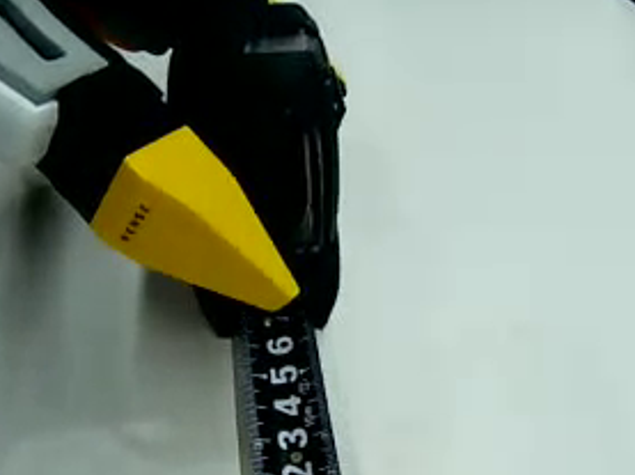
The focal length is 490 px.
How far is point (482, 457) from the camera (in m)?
0.130
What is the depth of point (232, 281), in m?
0.111
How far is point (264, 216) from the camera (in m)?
0.123
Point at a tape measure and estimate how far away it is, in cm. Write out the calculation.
Position in the image: (285, 430)
Endpoints: (241, 440), (331, 423)
Size in the image = √((331 - 241)² + (440 - 423)²) = 92 px
True size ≈ 2.5 cm
Depth = focal length · true size / size in the image = 490 · 2.5 / 92 = 13.3 cm
